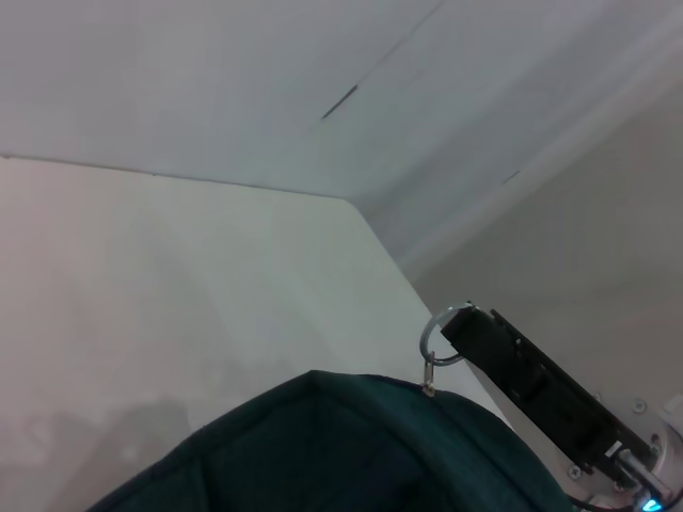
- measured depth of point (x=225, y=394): 17.4 in
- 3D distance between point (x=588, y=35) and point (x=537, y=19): 6.2 in
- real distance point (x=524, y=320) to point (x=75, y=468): 55.0 in
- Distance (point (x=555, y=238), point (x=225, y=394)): 49.0 in
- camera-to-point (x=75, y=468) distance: 12.7 in
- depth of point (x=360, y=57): 21.1 in
